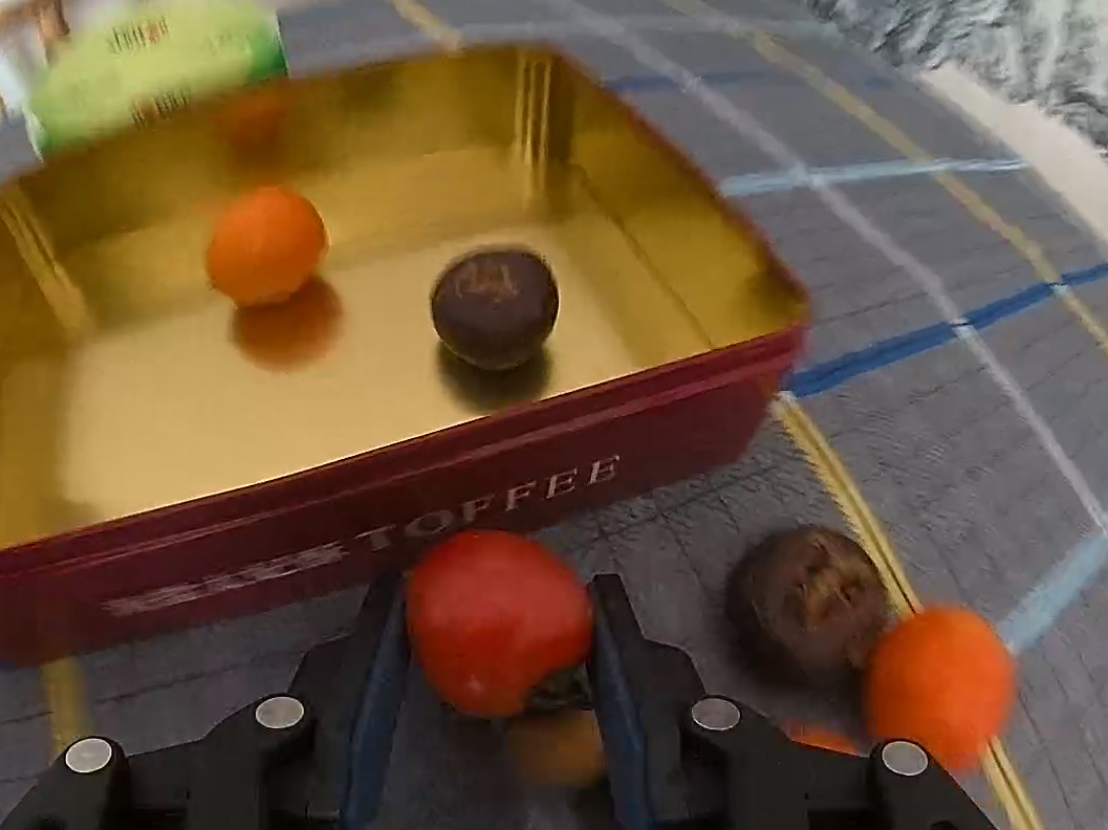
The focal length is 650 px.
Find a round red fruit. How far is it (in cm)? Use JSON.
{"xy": [498, 621], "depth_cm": 9.8}
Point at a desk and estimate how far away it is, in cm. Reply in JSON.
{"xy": [1015, 363], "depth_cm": 20.1}
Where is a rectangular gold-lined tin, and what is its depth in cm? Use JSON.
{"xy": [322, 540], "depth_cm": 12.9}
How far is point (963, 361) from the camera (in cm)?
20.0
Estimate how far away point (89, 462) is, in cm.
17.3
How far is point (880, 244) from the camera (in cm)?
23.9
